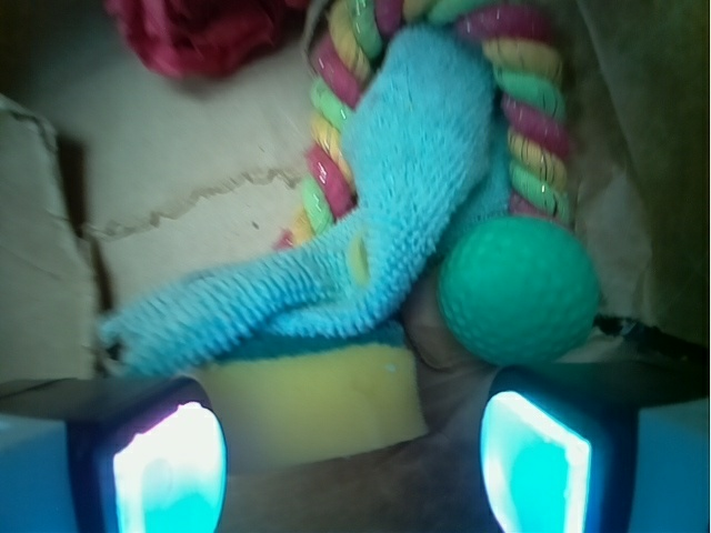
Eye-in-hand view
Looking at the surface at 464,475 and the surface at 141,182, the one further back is the surface at 141,182.
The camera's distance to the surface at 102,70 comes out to 0.135 metres.
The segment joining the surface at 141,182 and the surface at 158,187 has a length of 0.007 metres.
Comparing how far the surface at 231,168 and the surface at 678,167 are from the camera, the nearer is the surface at 678,167.
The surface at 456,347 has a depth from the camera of 0.115 metres.
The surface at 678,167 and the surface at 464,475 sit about 0.104 metres from each other.
